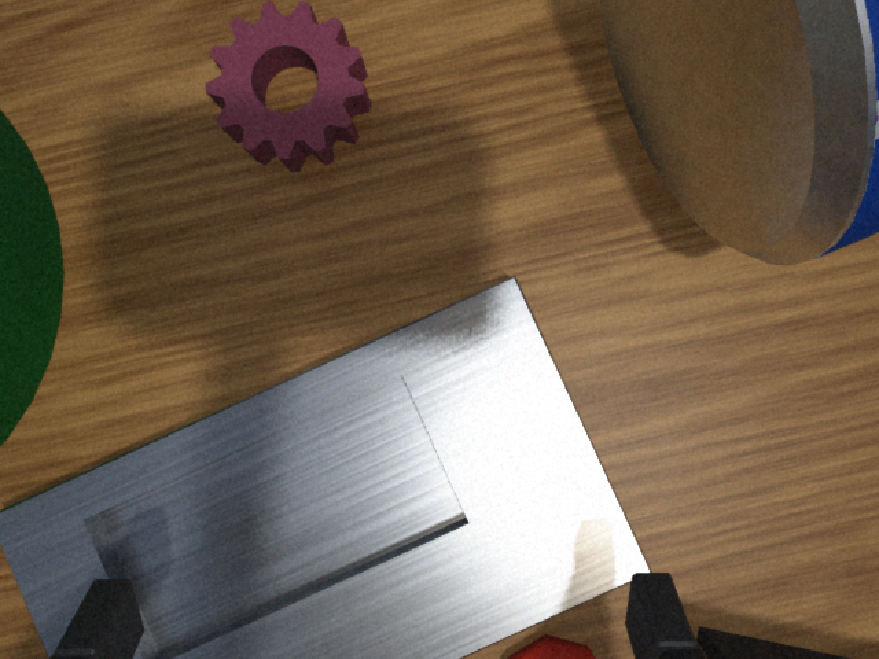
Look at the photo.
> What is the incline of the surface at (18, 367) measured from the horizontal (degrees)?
90
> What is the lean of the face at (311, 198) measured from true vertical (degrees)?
90
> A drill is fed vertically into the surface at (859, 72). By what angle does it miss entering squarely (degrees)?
51
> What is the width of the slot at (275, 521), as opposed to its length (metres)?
0.032
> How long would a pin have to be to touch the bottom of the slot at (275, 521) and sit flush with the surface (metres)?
0.007
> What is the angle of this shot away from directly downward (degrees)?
2
